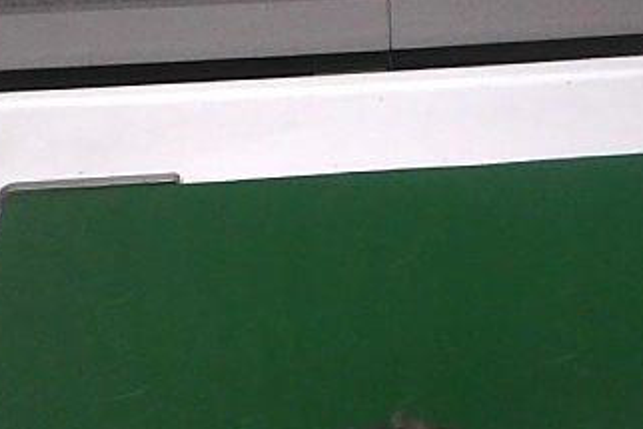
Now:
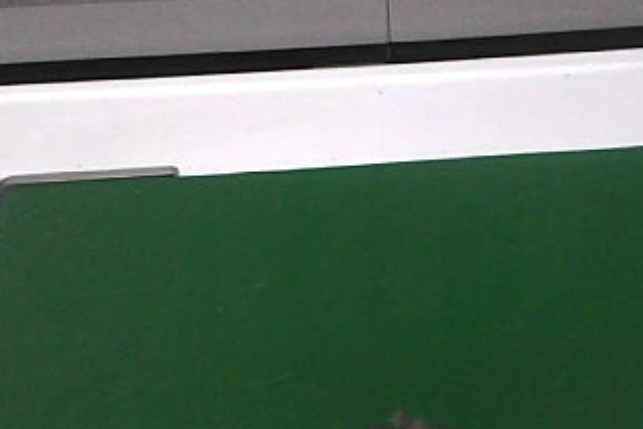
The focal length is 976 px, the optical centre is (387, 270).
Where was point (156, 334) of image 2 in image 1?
[158, 341]
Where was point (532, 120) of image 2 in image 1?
[533, 127]
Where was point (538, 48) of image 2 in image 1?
[539, 56]
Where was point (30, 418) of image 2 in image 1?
[32, 424]
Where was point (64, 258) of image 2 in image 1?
[67, 265]
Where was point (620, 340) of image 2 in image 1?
[621, 347]
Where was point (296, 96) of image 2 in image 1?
[298, 103]
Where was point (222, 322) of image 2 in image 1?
[224, 329]
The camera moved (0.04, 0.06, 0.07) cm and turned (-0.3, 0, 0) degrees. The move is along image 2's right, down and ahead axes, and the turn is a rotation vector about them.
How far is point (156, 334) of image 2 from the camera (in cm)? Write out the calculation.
Match in image 1: (158, 341)
Lens distortion: small
Without the rotation = (158, 341) rotated by (0.3, 0, 0) degrees = (158, 336)
Parallax in x = 158 - 156 = 2 px, too small to triangulate
Estimated depth: about 36.3 cm
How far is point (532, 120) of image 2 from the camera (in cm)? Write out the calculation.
Match in image 1: (533, 127)
Lens distortion: small
Without the rotation = (533, 127) rotated by (0.3, 0, 0) degrees = (533, 122)
Parallax in y = 122 - 120 = 2 px, too small to triangulate
Estimated depth: about 54.2 cm
